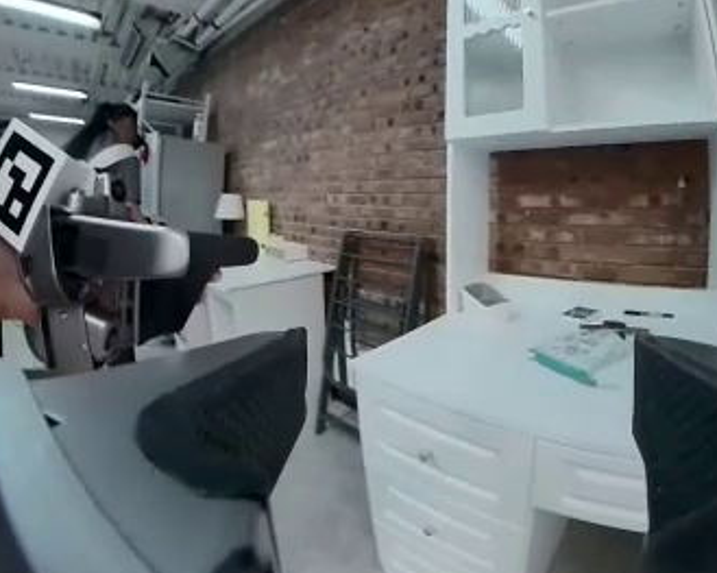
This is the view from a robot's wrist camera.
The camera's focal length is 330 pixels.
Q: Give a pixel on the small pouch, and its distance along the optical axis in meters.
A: (587, 356), 0.55 m
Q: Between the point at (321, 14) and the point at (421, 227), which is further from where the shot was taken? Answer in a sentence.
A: My answer is the point at (321, 14).
